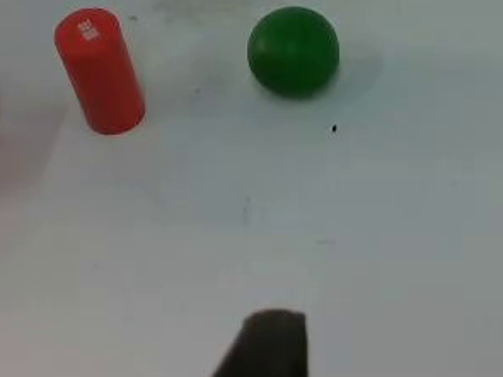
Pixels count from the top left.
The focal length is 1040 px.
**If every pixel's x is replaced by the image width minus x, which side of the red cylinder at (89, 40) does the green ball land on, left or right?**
left

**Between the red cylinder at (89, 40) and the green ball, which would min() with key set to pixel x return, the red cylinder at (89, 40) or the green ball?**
the red cylinder

